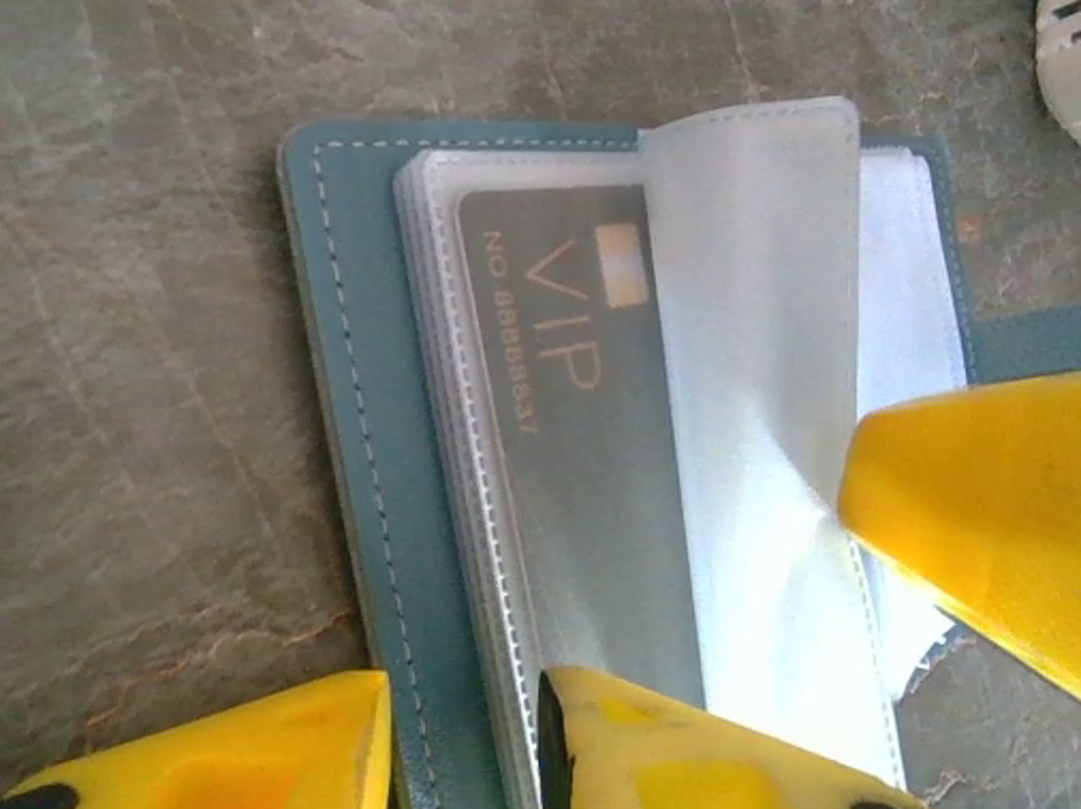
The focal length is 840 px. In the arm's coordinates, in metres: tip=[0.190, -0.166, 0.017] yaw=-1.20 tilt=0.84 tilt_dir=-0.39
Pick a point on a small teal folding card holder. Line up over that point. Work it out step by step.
Small teal folding card holder: at (349, 425)
Spot straight below the gripper: (436, 708)
Gap right in the picture ≈ -0.011 m
Gap up in the picture ≈ 0.032 m
Picture right, in the arm's axes = (cos(yaw), sin(yaw)) = (cos(-1.20), sin(-1.20)) = (0.362, -0.932)
Picture up, in the arm's axes = (-sin(yaw), cos(yaw)) = (0.932, 0.362)
Move = gap right × picture right + gap up × picture up = -0.011 × (0.362, -0.932) + 0.032 × (0.932, 0.362) = (0.026, 0.022) m
Target = tip + move = (0.190, -0.166) + (0.026, 0.022) = (0.216, -0.144) m
Distance to move = √(0.026² + 0.022²) = 0.034 m
Lined up before the move (within 0.02 m)? 0.034 ≥ 0.02, so no
